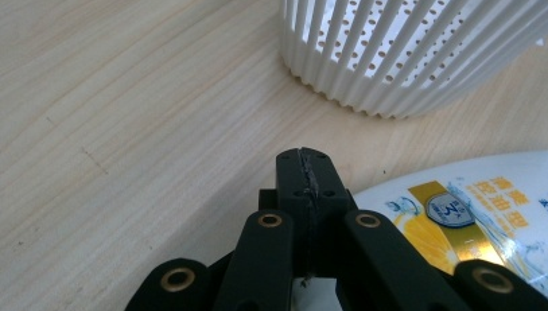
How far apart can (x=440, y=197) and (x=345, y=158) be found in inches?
1.73

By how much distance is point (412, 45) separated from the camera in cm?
10.6

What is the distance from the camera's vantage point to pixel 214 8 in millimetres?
175

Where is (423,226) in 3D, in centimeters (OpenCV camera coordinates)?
(4.8, 2.3, 9.4)

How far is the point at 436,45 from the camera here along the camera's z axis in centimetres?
9.9

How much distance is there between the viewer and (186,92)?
151 mm

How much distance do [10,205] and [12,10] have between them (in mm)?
117

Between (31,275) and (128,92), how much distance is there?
8.9 centimetres

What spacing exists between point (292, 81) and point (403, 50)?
0.065 metres

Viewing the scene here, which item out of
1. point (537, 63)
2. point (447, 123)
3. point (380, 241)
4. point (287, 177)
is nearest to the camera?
point (380, 241)

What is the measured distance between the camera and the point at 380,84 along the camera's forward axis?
0.123m

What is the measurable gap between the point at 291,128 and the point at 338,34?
0.051 meters

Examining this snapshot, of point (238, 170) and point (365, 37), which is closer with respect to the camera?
point (365, 37)

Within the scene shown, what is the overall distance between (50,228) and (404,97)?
161 millimetres

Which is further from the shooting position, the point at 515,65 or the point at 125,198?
the point at 515,65

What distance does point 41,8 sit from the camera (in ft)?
0.546

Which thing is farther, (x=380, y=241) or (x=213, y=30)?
(x=213, y=30)

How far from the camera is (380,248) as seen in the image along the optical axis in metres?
0.061

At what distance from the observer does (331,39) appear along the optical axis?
114 mm

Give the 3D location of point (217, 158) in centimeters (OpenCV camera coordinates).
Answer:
(-2.7, 0.1, 13.8)

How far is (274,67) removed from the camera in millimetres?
161

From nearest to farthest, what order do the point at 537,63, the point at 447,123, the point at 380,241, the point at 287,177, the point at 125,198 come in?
the point at 380,241, the point at 287,177, the point at 125,198, the point at 447,123, the point at 537,63

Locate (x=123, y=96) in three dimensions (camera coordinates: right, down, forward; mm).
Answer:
(-77, -30, 148)
